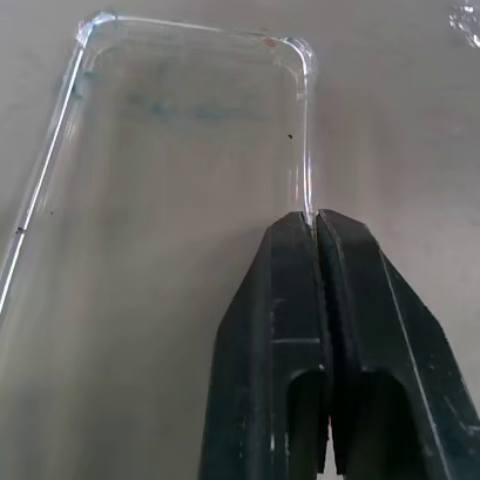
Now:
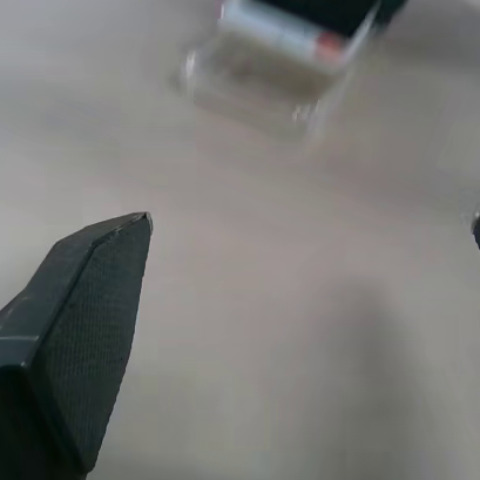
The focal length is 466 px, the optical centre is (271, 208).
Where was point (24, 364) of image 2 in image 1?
on the gripper
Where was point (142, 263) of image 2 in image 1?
on the gripper
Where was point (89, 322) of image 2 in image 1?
on the gripper
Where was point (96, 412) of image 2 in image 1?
on the gripper
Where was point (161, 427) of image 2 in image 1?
out of view
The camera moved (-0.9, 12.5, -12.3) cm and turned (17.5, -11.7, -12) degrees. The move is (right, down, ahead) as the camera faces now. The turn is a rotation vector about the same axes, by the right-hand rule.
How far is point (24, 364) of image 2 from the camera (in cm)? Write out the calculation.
Same point in image 1: it moves with the camera, so can't triangulate
Estimated depth ≈ 5.5 cm
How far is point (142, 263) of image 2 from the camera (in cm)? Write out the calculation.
Same point in image 1: it moves with the camera, so can't triangulate
Estimated depth ≈ 9.3 cm
